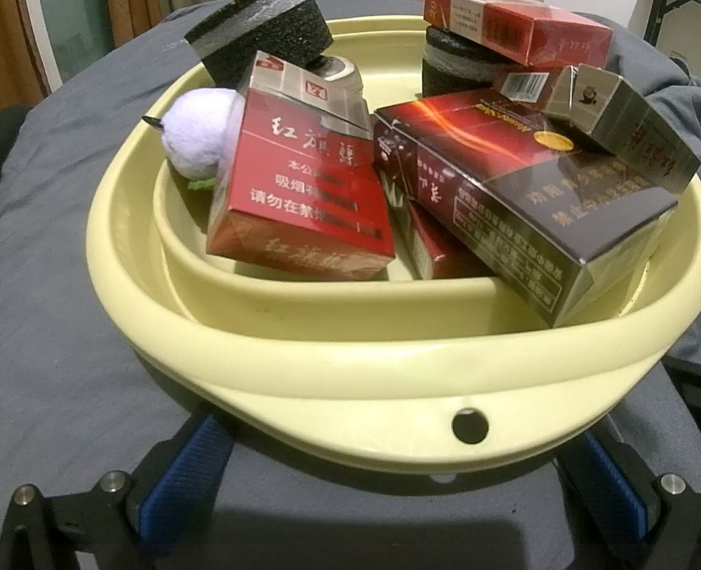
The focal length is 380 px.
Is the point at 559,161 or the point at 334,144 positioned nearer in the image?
the point at 559,161

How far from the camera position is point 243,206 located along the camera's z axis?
0.10m

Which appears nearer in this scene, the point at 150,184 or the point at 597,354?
the point at 597,354

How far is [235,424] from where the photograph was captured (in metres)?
0.11

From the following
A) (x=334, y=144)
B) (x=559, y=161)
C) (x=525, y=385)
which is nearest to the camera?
(x=525, y=385)

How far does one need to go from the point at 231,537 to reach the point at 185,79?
0.742 feet

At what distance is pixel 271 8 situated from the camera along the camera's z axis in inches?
5.90

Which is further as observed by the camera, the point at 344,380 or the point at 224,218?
the point at 224,218

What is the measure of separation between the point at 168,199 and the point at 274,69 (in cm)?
6.7

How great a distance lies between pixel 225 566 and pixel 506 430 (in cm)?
9.4

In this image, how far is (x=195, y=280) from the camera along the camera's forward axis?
114mm

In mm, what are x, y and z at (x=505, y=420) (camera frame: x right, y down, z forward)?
(31, 27, 68)

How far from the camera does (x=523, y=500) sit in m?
0.09

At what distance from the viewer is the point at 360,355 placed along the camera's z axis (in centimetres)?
7.5

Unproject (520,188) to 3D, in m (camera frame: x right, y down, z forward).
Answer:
(0.044, -0.025, 0.089)

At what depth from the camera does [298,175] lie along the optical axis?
0.11m

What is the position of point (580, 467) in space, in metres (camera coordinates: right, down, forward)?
(0.065, 0.053, 0.085)

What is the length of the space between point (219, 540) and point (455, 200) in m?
0.13

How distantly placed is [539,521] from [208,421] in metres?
0.10

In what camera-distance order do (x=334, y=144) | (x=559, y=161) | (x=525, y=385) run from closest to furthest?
(x=525, y=385) → (x=559, y=161) → (x=334, y=144)

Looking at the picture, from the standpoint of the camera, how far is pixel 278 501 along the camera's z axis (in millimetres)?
102

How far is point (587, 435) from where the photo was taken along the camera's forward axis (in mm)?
84

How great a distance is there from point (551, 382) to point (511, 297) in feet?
0.10
